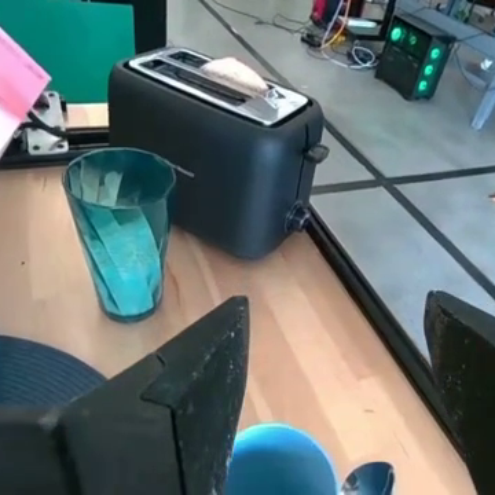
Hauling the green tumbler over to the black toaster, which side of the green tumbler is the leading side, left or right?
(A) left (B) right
B
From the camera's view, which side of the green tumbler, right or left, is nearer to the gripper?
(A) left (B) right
B
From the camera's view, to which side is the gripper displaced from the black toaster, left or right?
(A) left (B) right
B
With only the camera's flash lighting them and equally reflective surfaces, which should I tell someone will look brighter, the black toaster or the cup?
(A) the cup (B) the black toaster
A
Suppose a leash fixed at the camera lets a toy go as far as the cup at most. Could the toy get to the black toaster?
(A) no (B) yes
A
